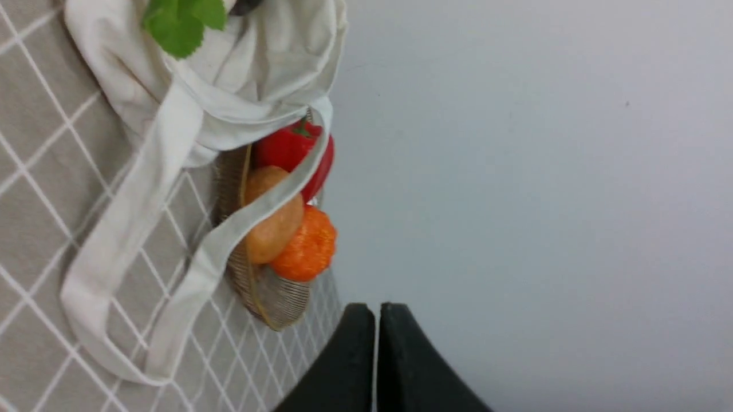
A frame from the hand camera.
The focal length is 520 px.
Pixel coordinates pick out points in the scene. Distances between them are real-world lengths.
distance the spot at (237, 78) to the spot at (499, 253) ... 46.9 cm
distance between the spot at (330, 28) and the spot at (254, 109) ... 9.4 cm
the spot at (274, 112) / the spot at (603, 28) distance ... 36.7 cm
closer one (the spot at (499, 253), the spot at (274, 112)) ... the spot at (274, 112)
